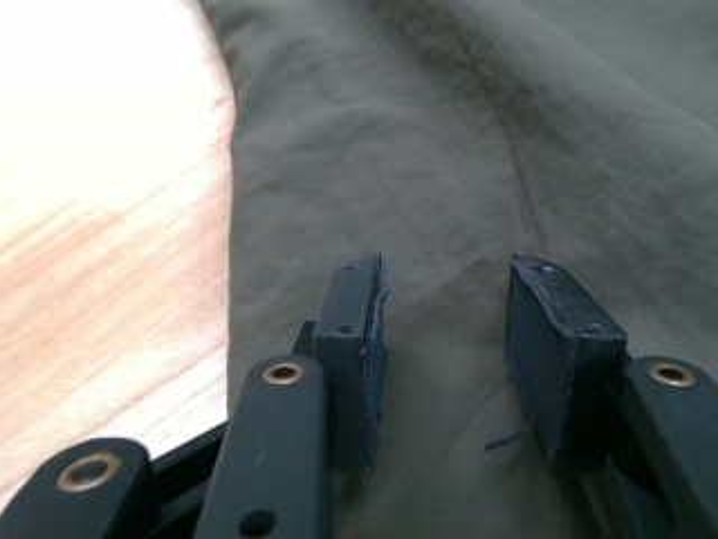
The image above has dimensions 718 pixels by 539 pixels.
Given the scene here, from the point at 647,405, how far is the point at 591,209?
82mm

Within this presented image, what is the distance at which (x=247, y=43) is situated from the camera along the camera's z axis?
0.589ft

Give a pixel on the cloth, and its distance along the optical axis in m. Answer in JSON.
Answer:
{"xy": [602, 144], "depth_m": 0.139}

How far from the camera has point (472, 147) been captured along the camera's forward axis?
0.498 feet

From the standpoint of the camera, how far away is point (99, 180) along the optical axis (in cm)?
15.6

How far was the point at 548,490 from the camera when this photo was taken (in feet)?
0.289

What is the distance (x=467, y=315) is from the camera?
0.111m

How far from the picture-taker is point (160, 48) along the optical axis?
0.184m

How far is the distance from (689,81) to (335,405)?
0.179 metres

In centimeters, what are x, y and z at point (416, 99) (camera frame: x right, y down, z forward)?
(2.0, -5.8, 16.4)

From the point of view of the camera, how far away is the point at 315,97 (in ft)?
0.544

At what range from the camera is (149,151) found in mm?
162

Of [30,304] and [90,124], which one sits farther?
[90,124]

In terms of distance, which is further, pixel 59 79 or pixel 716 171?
pixel 59 79

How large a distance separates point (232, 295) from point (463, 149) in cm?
8.2

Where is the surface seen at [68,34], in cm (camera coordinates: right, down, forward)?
(-10.4, -8.4, 18.5)

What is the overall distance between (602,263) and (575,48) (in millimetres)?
86

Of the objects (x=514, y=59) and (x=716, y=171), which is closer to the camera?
(x=716, y=171)
